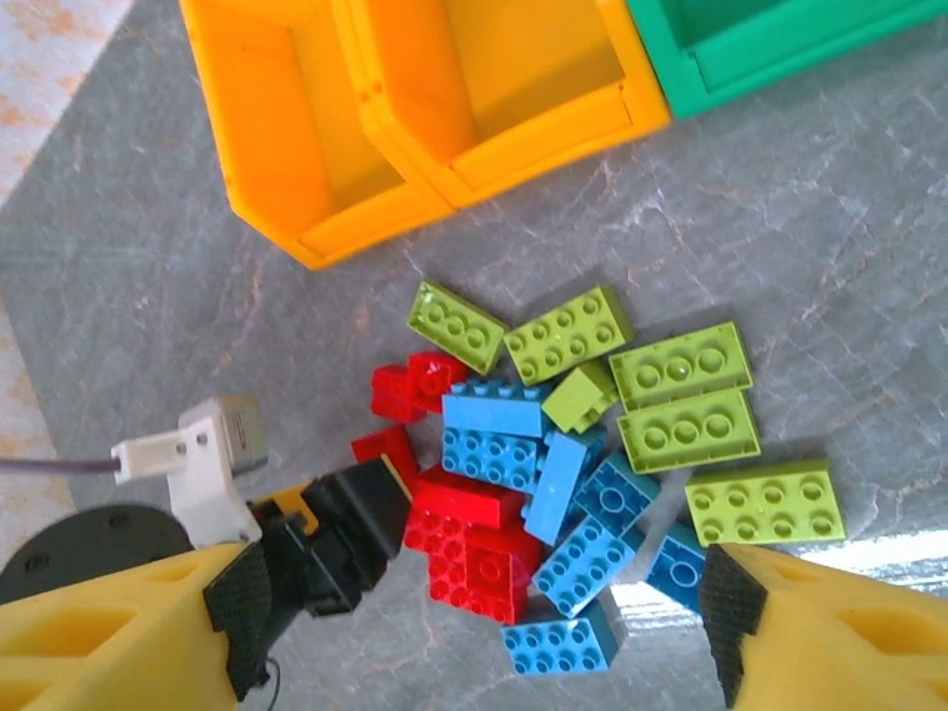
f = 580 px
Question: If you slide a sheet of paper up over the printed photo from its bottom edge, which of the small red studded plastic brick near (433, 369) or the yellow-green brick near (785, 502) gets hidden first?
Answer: The yellow-green brick

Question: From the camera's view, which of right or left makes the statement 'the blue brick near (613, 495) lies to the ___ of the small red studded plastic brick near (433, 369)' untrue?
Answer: Left

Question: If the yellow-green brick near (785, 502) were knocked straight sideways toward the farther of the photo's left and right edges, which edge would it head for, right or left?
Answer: Left

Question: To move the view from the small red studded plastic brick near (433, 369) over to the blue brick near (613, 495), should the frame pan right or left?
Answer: Right

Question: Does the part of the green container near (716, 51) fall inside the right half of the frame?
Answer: Yes

